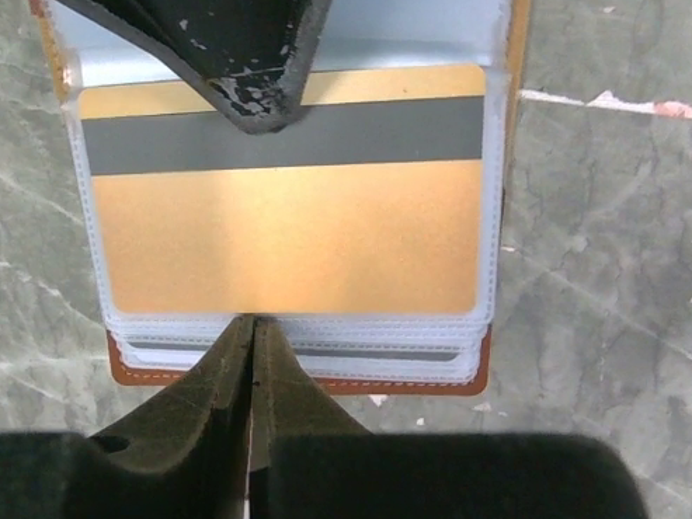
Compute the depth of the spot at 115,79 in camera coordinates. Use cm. Somewhere near 12.6 centimeters.
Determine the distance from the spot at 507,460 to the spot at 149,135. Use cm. Estimated: 11.6 centimeters.
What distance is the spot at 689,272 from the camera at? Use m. The depth is 0.156 meters.
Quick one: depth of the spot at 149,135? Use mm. Around 130 millimeters.
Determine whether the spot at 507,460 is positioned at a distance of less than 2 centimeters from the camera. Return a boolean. false
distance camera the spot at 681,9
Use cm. 13.3 centimeters or so.
